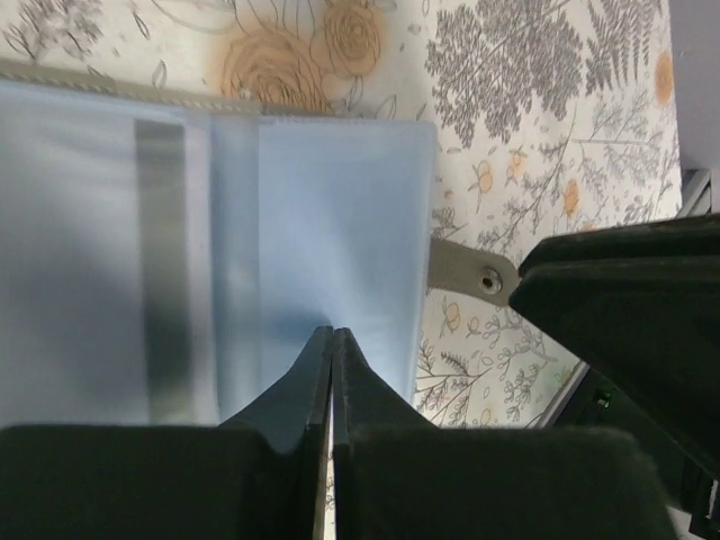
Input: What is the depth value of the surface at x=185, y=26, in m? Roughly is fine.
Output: Looks like 0.13 meters.
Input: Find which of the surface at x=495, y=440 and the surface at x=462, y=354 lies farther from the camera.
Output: The surface at x=462, y=354 is more distant.
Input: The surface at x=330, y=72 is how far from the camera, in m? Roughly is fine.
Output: I'd say 0.17 meters.
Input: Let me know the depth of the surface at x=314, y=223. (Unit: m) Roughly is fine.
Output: Around 0.15 meters.
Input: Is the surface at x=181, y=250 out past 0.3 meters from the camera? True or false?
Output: False
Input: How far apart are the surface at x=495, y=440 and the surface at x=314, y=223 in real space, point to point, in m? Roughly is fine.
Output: That's roughly 0.12 meters.
